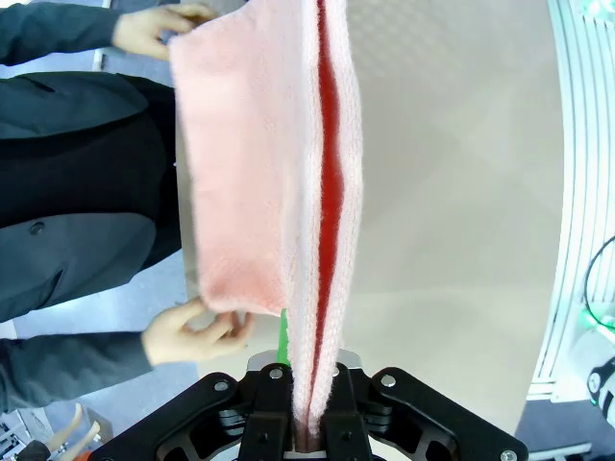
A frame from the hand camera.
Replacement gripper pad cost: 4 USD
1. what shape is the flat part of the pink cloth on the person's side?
It's roughly rectangular.
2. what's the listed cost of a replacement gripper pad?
4 USD
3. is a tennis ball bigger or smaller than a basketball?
A tennis ball is much smaller than a basketball.
4. Give me the depth of the towel at (259, 144). [m] Roughly is fine.
approx. 0.45 metres
5. Estimate how far the towel at (259, 144) lies from the spot at pixel (549, 286) in the physical scene. [m] Roughly is fine.
approx. 0.47 metres
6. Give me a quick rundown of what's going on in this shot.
A black gripper is holding up a pink fabric piece, with a red strip visible between its folds, over a beige work surface. A person in dark clothing stands on the left with both hands near the cloth's edge. A pale ribbed strip and a cable with a green glow are on the right.
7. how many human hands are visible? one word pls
Two
